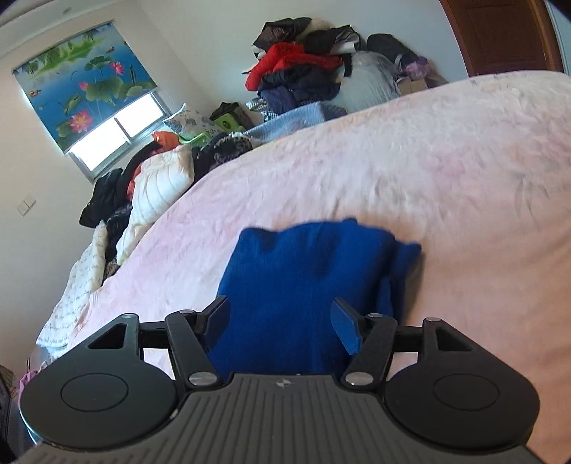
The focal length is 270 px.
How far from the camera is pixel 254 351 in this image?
234 millimetres

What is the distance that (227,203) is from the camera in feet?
2.00

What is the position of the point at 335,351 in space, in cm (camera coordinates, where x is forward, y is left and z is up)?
(19.2, -4.1, -8.7)

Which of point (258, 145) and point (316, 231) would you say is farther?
point (258, 145)

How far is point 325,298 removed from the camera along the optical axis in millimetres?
234

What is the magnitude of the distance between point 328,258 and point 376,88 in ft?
5.54

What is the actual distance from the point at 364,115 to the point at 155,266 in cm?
63.1

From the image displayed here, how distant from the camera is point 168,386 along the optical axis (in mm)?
51

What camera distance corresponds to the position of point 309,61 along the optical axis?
57.48 inches

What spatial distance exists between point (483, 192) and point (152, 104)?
2.87 meters

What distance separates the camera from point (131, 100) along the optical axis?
6.661 feet

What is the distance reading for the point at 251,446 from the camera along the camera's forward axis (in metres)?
0.04

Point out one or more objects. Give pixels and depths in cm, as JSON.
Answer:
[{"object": "garment", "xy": [314, 282], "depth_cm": 26.0}]

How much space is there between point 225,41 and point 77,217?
84.03 inches

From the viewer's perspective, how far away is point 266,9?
1.69 m

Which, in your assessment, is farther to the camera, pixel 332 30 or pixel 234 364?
pixel 332 30

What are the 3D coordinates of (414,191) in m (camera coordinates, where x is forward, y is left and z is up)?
(0.314, -0.172, 0.062)

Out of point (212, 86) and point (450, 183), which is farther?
point (212, 86)
